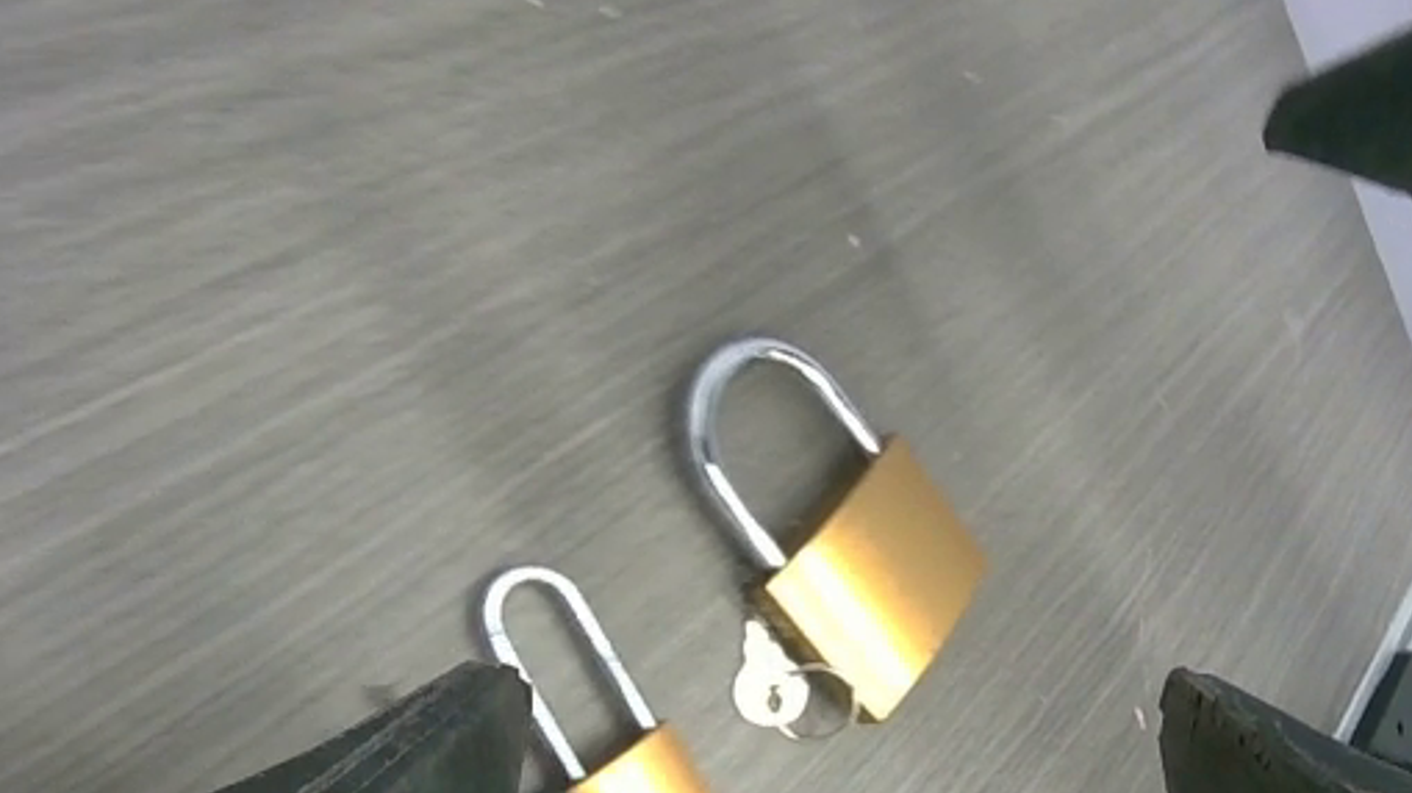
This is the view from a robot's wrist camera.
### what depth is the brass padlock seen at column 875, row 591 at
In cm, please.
I'd estimate 28.9 centimetres.

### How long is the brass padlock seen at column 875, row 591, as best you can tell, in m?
Around 0.096 metres long.

